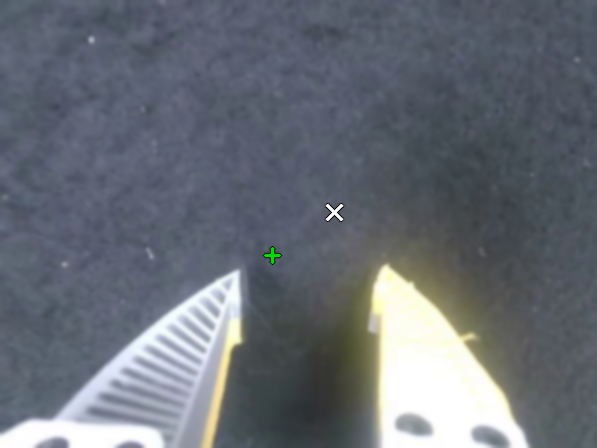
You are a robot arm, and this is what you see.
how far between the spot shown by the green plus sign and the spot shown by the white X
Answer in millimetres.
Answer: The vector from the spot shown by the green plus sign to the spot shown by the white X has a length of 21 mm.
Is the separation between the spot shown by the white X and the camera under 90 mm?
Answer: no
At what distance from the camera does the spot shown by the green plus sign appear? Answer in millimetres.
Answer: The camera sees the spot shown by the green plus sign at a depth of 121 mm.
